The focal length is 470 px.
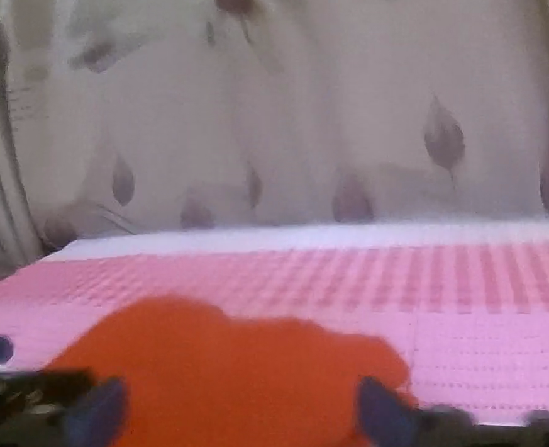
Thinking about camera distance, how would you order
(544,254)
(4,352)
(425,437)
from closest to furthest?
1. (425,437)
2. (4,352)
3. (544,254)

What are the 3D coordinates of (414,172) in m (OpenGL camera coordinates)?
(0.182, 0.069, -0.599)

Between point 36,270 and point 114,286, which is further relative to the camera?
point 36,270

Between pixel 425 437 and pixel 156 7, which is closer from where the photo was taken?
pixel 425 437

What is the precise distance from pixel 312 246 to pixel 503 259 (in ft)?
0.770

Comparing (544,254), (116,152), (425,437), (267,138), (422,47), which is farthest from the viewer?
(116,152)

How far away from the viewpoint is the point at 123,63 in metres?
0.693

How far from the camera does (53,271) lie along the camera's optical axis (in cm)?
66.7

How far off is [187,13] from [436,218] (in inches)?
17.70

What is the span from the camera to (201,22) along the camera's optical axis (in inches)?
24.81

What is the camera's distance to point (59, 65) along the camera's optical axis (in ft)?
2.339

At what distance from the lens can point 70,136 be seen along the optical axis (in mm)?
753

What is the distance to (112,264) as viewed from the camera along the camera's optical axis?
654 mm

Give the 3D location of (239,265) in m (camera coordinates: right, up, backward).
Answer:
(-0.041, -0.050, -0.560)

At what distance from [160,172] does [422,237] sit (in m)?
0.417

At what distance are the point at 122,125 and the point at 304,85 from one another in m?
0.311

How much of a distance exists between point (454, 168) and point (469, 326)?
287 mm

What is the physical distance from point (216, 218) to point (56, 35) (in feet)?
1.386

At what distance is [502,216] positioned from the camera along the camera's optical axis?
56.6 cm

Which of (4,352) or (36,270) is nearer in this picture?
(4,352)

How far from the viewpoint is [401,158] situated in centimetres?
60.0

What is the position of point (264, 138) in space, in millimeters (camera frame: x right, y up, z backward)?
(-13, 116, -641)

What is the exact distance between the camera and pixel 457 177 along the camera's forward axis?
1.896 feet
